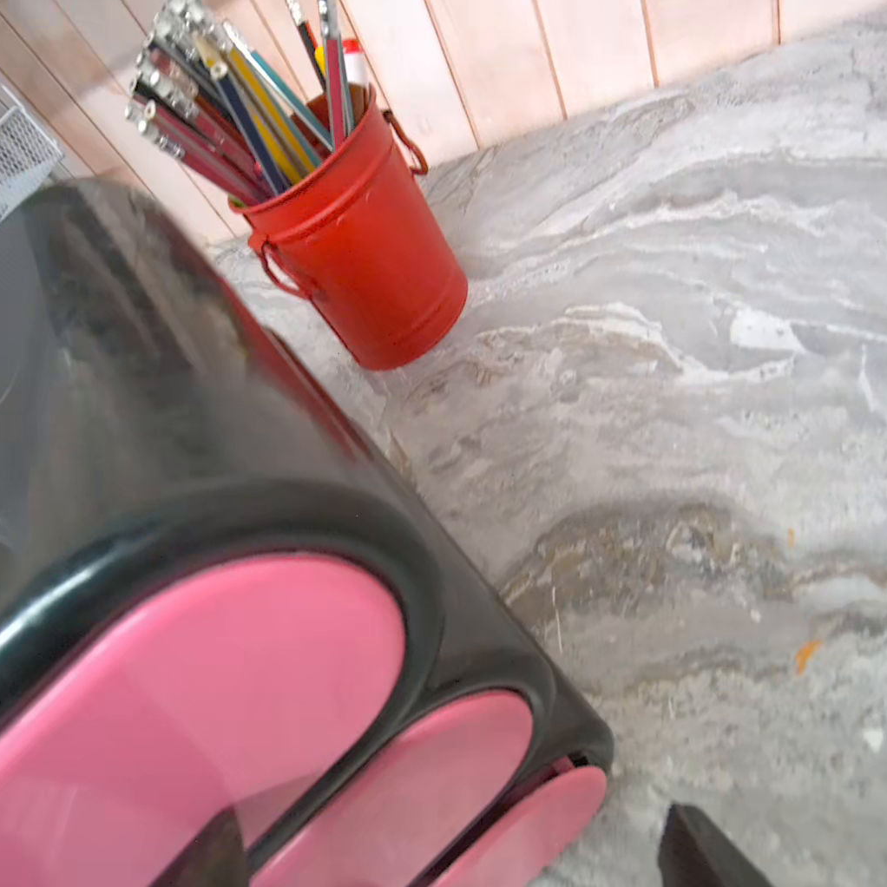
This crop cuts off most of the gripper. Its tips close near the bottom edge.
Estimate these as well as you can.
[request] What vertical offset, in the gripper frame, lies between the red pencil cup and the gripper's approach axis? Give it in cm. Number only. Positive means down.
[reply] -7.1
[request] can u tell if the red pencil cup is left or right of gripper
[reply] left
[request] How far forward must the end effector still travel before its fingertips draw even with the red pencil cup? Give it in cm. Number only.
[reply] 27.6
